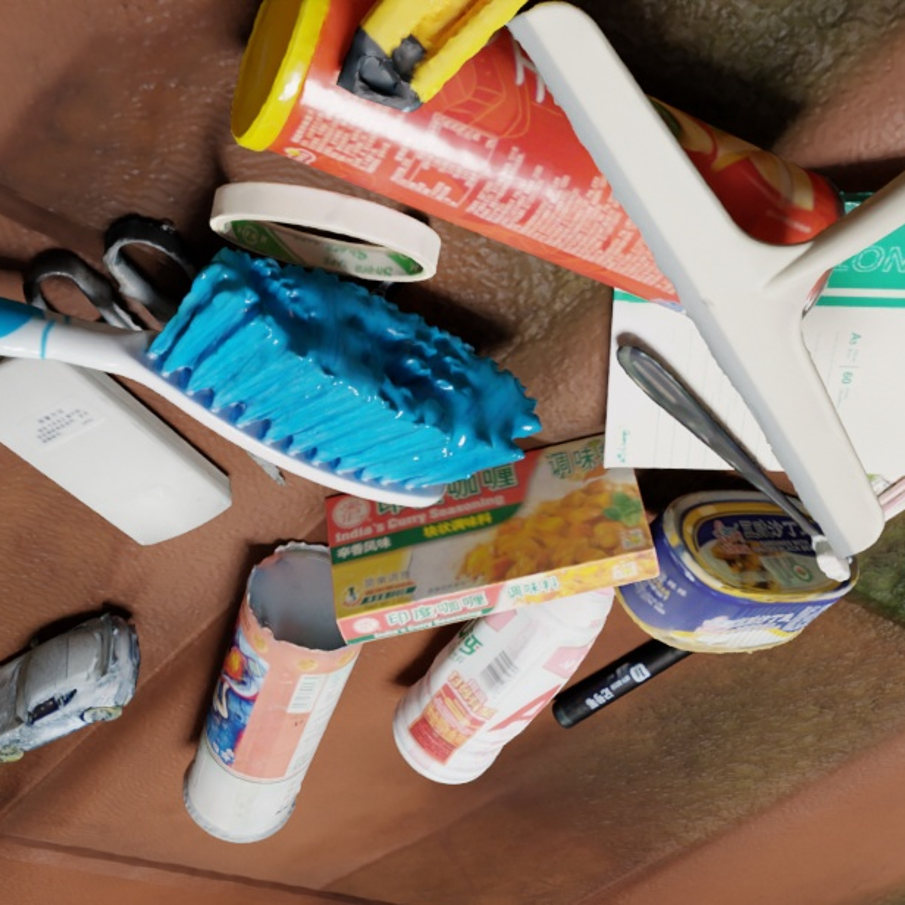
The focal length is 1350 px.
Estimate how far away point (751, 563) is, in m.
0.682
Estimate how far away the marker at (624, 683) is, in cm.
84.6
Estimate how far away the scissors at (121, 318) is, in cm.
59.5
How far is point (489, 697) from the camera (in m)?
0.733
